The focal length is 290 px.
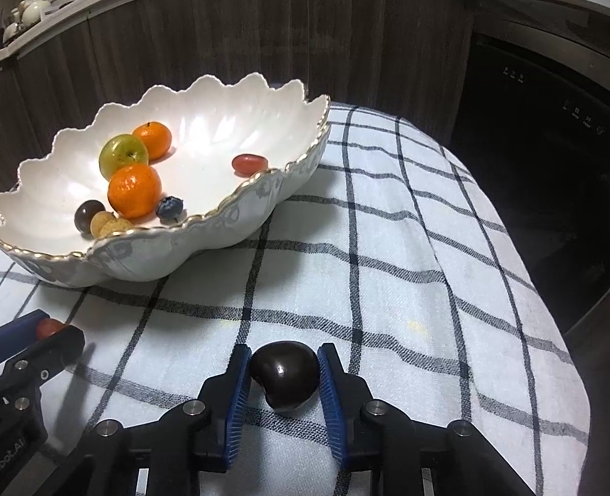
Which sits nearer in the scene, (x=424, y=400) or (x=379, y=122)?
(x=424, y=400)

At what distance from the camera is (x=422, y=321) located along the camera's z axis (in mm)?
142

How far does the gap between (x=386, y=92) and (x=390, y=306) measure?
703mm

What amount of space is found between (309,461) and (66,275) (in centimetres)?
14.3

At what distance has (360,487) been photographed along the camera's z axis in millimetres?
87

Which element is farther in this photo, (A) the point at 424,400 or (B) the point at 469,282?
(B) the point at 469,282

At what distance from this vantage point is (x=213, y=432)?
0.065 meters

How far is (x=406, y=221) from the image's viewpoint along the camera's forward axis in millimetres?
193

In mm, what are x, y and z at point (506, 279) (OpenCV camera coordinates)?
(134, 18, 161)

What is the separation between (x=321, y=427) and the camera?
108mm

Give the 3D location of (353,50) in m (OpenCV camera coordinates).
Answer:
(0.126, -0.486, 0.599)

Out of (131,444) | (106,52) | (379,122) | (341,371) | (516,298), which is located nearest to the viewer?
(131,444)

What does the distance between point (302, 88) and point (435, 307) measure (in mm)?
209

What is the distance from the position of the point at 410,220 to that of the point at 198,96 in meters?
0.263

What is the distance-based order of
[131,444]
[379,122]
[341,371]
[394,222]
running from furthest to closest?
[379,122], [394,222], [341,371], [131,444]

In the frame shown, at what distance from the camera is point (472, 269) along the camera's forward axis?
0.546 feet

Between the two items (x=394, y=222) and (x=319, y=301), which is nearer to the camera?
(x=319, y=301)

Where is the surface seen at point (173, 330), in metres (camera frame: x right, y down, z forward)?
(-0.070, 0.044, 0.142)

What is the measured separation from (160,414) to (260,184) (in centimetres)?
11.5

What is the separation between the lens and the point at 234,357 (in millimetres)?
104

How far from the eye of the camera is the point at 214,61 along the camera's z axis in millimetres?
612

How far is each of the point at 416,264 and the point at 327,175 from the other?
0.113 metres

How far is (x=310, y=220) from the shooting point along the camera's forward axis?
0.666 ft
